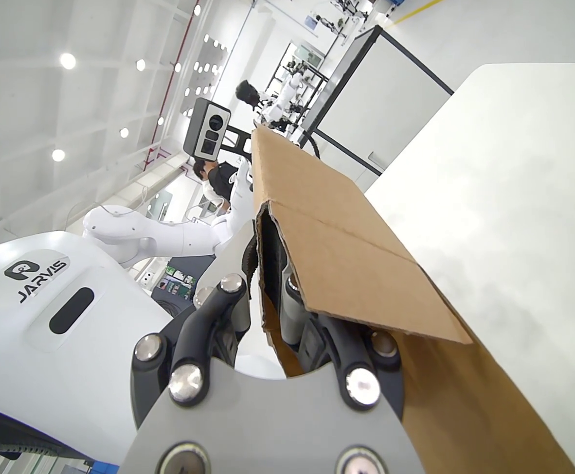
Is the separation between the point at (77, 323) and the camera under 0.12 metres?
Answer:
No
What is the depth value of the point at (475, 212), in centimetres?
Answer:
I'd say 38.1 centimetres.
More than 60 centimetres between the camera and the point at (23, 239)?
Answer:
No
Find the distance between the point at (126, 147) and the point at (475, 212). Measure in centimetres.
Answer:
About 646.5 centimetres.
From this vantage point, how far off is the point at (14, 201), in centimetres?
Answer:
Somewhere near 315.0 centimetres.
